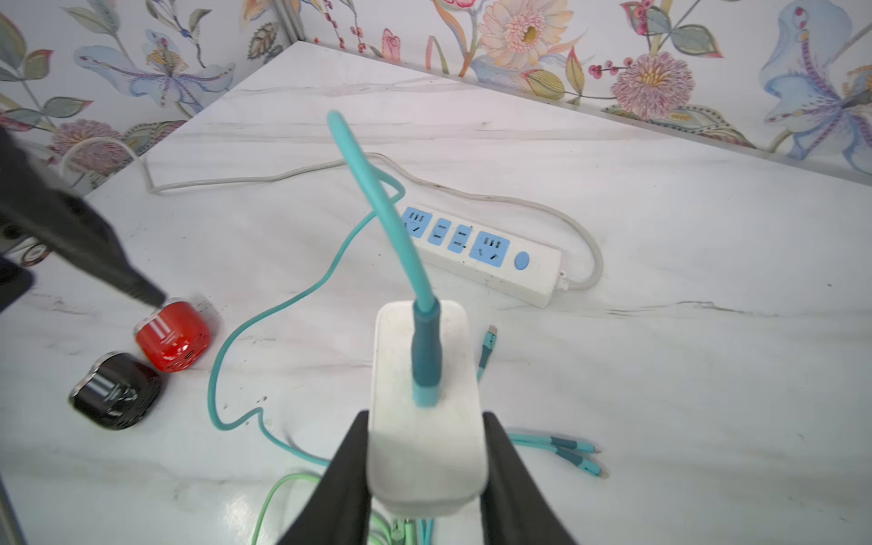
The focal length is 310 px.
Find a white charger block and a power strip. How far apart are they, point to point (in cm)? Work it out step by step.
White charger block: pixel (425, 451), depth ≈ 7.5 cm
Power strip: pixel (516, 265), depth ≈ 30.4 cm
Gap across the image ≈ 9.8 cm
Depth gap = 30.4 − 7.5 = 22.9 cm
Straight-line distance = √(gap across the image² + depth gap²) = √(9.8² + 22.9²) = 24.9 cm
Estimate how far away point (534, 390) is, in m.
0.27
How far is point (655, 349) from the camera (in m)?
0.28
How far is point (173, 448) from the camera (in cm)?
28.4
